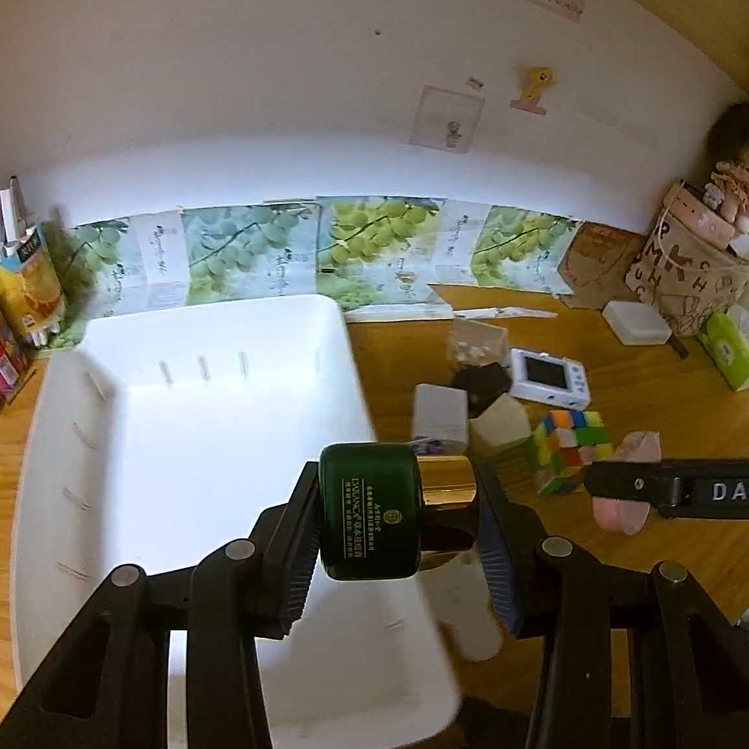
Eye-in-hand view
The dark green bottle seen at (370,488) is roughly 2.6 centimetres across.
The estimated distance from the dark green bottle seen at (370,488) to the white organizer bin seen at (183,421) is 27.7 centimetres.
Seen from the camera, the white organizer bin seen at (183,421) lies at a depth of 30.9 centimetres.
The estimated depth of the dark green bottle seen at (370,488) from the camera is 9.7 centimetres.
